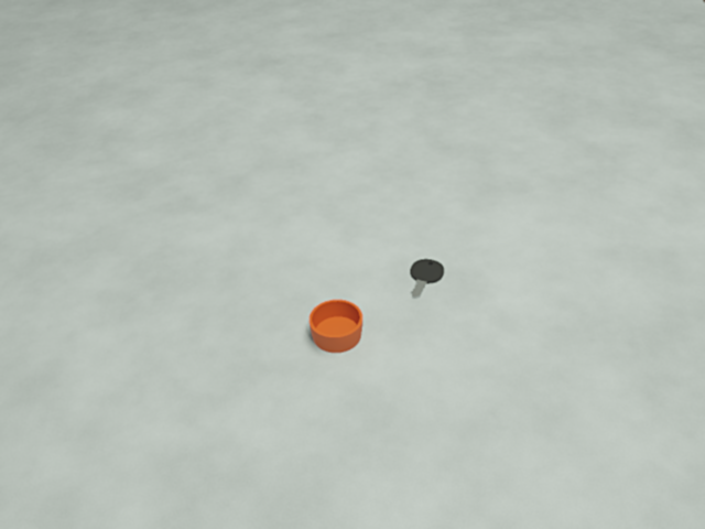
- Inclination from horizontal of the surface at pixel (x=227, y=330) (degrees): 0
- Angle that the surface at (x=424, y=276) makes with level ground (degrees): 2
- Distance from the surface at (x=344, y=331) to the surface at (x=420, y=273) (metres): 0.086
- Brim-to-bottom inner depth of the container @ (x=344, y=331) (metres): 0.015
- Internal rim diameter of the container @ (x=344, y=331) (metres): 0.035
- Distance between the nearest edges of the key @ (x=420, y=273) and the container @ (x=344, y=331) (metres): 0.050
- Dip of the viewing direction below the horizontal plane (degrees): 40
